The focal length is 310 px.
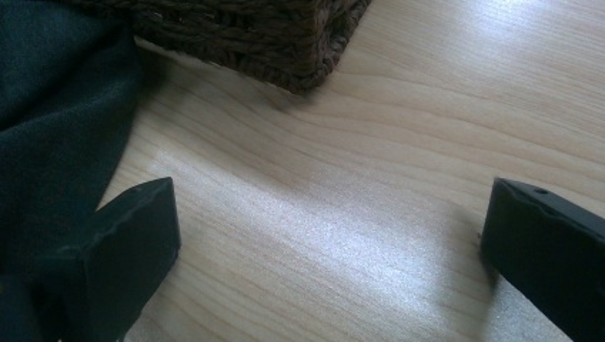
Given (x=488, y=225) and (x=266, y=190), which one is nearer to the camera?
(x=488, y=225)

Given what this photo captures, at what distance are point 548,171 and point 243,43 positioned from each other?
0.379 ft

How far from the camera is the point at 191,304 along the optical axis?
90 millimetres

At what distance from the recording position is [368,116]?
0.119 m

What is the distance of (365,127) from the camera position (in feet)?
0.383

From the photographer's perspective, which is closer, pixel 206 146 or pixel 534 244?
pixel 534 244

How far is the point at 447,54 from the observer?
13.3 centimetres

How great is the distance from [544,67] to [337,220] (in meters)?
0.112

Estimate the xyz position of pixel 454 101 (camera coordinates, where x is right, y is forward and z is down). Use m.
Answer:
(0.060, 0.122, -0.027)

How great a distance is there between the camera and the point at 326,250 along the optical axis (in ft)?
0.318

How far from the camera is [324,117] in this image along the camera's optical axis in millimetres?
119

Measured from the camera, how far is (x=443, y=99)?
12.3 centimetres

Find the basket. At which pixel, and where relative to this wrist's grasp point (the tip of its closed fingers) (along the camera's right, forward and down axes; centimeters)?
(250,29), offset (-2.5, -1.3, -5.2)

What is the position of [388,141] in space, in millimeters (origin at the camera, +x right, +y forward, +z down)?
(32, 114, -11)

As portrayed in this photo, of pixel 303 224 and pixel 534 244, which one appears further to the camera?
pixel 303 224

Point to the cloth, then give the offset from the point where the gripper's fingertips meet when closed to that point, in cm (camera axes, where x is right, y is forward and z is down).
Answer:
(57, 107), offset (-8.4, -1.7, -2.6)

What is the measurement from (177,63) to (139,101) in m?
0.023

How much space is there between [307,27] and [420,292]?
8.5cm

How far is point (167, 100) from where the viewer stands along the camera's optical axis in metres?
0.123
